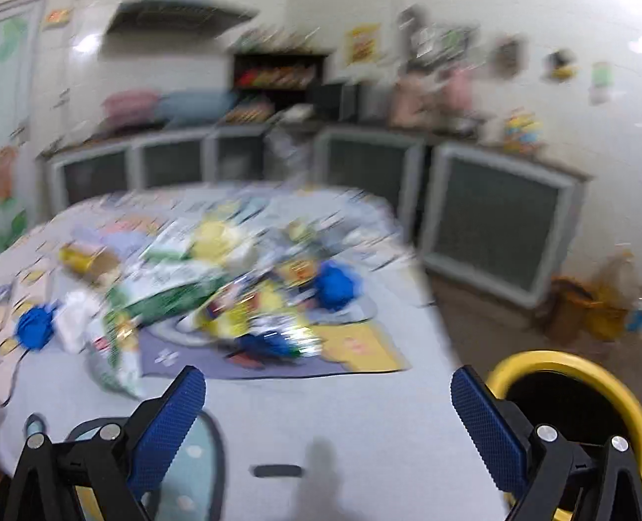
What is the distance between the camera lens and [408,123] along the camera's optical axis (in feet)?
5.29

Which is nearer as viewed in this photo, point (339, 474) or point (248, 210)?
point (339, 474)

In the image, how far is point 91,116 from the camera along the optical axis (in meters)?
1.42

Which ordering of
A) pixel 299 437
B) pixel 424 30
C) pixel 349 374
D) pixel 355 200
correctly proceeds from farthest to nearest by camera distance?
pixel 424 30 → pixel 355 200 → pixel 349 374 → pixel 299 437

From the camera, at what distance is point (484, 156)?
1.07 meters

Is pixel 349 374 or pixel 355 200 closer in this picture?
pixel 349 374

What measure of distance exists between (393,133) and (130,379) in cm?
143.4

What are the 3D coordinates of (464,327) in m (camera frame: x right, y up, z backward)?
(0.610, -0.279, -1.177)

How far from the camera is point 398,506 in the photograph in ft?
0.43

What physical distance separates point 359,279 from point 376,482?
0.862ft

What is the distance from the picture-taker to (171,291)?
11.17 inches

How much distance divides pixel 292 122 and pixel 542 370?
1877mm

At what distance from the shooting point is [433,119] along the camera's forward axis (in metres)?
1.58

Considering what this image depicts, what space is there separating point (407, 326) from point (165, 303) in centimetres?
25.0

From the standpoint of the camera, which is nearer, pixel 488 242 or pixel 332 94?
pixel 488 242

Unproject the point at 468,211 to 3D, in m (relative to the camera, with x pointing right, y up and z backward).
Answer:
(0.635, 0.221, -1.200)

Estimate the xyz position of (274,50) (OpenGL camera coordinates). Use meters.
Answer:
(-0.378, 1.688, -2.003)

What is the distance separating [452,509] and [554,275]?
1.24m

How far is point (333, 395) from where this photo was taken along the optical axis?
210 mm

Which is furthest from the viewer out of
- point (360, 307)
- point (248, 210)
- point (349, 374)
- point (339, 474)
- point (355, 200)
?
point (355, 200)

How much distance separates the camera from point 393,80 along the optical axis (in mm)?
1756

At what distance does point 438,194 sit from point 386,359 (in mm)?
1183

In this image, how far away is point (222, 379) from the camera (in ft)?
0.70
